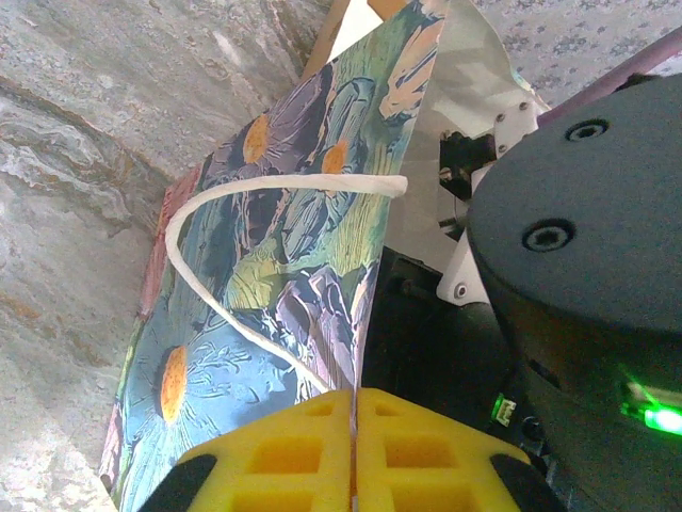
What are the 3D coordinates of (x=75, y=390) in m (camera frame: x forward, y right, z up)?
(0.273, -0.179, -0.089)

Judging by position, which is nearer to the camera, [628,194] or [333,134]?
[628,194]

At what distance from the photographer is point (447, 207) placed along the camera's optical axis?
17.2 centimetres

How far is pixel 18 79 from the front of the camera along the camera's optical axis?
0.894 feet

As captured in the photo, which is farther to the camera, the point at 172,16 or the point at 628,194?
the point at 172,16

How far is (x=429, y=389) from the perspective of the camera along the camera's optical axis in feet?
0.461

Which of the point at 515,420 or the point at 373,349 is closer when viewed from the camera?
the point at 515,420

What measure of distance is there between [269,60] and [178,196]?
19.1 centimetres

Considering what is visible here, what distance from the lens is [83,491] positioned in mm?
270

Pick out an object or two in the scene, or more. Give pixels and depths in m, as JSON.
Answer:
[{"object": "bag", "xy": [265, 287], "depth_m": 0.139}]

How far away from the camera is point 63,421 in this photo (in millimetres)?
267

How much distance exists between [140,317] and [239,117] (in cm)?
19.4

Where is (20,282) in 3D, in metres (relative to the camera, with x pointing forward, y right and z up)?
(0.261, -0.206, -0.016)

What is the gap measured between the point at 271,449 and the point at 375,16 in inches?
19.95

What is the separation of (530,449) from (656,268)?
0.285 ft

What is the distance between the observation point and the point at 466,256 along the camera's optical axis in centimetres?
15.3

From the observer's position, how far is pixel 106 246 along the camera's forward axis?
0.966 ft

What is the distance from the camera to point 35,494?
25.4 cm
